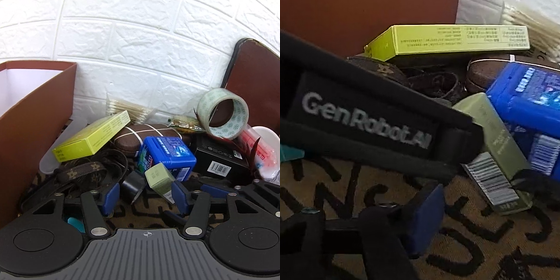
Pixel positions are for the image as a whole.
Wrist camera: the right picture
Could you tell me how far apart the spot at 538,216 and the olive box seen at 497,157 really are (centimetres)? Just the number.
4.3

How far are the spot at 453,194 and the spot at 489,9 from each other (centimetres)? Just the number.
22.5

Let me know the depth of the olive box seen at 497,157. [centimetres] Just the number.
17.1

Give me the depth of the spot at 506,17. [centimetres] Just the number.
29.2

